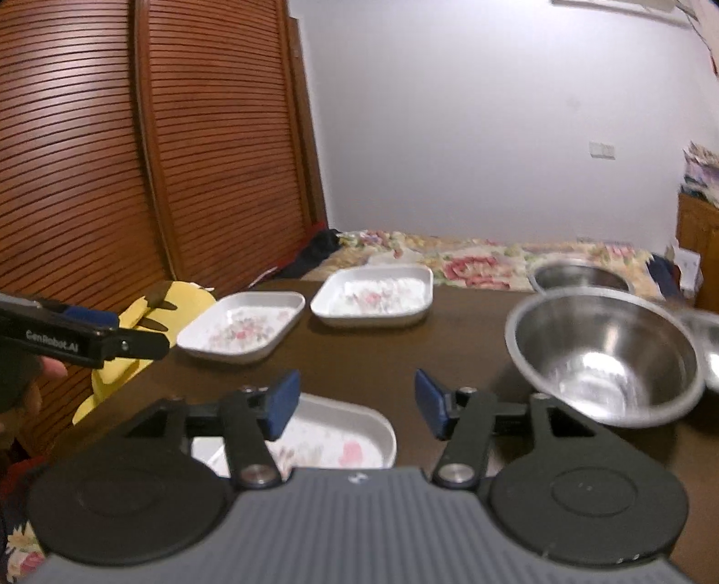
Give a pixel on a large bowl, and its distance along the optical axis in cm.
(603,357), 25.2 cm

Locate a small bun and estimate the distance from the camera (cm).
I can't find the small bun in this picture.

